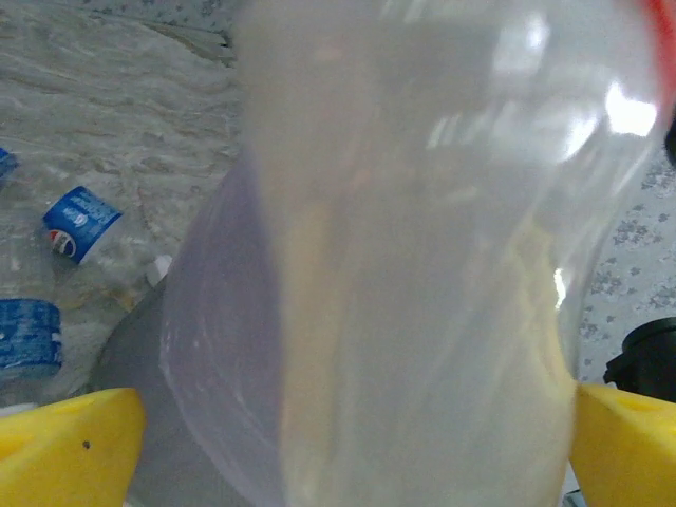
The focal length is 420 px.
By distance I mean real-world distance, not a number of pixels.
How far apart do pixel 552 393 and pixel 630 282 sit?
58.8 cm

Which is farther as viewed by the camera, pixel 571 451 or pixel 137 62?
pixel 137 62

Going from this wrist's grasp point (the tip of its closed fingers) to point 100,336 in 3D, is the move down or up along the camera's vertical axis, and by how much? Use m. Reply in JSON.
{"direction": "down", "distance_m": 0.037}

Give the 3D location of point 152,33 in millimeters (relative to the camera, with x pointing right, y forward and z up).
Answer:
(-276, 594, 320)

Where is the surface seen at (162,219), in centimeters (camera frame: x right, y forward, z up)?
(-20.3, 46.3, 3.9)

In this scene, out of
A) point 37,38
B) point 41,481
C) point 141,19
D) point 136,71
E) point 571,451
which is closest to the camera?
point 41,481

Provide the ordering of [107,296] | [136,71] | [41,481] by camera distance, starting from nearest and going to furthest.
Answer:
[41,481] → [107,296] → [136,71]

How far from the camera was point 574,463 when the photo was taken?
8.9 cm

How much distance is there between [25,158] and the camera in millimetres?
383

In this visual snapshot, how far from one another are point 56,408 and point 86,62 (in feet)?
1.766

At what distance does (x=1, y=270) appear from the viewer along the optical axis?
0.927ft

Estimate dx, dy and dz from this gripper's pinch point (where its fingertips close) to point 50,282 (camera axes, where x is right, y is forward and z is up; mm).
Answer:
(-219, 212, 14)

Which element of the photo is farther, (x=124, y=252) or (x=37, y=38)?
(x=37, y=38)

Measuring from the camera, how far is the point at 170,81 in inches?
22.64

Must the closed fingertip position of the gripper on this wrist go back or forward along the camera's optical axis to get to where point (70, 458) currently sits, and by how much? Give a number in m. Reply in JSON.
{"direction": "back", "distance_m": 0.022}

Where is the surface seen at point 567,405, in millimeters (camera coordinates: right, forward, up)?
(49, 89, -33)

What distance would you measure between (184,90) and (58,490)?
61.3 cm

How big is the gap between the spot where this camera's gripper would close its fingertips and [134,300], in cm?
36.6

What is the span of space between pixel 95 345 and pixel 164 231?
14.8 centimetres

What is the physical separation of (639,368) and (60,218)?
1.515 feet

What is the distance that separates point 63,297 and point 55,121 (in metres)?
0.193

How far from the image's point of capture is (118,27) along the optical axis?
1.800ft

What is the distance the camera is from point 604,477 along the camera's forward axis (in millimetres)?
78

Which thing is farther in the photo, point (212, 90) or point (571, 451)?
point (212, 90)

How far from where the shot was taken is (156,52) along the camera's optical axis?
58.3 cm

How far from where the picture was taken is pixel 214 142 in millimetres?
585

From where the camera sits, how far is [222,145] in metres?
0.594
